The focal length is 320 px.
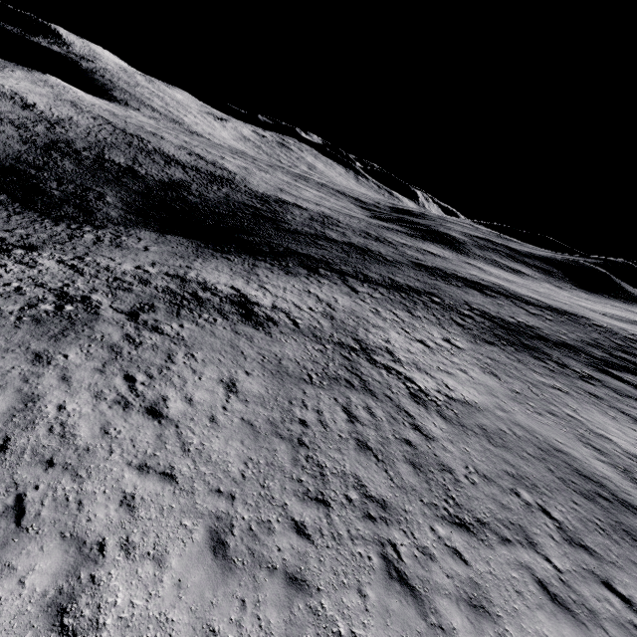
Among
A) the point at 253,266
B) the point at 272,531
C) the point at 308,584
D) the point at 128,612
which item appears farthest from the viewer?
the point at 253,266

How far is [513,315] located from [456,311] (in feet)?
26.5

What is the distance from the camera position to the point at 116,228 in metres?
38.7

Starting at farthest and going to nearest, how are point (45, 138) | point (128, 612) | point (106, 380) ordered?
point (45, 138) → point (106, 380) → point (128, 612)

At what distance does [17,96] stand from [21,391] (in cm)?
9869

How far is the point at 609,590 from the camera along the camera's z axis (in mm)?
8461

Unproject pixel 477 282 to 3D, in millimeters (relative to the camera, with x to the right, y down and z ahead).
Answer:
(24081, -5511, 48312)

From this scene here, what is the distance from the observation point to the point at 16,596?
17.7ft

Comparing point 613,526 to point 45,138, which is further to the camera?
point 45,138

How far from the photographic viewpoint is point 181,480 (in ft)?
27.2

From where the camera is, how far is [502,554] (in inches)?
339

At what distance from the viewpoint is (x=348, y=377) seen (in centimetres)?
1583

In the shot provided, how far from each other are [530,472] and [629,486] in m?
4.96

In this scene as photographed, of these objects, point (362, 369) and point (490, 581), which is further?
point (362, 369)

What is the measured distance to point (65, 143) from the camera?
201ft

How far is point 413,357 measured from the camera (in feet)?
66.1

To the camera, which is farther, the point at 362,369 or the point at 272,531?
the point at 362,369

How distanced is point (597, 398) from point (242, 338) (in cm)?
2389

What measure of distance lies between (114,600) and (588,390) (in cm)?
2825

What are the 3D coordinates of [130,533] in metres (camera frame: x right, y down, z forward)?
(-3.99, 4.59, 6.78)

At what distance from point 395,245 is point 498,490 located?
57.2m

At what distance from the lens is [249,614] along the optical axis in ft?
19.7

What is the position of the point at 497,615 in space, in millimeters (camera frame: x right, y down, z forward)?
(3999, 6650, 7129)
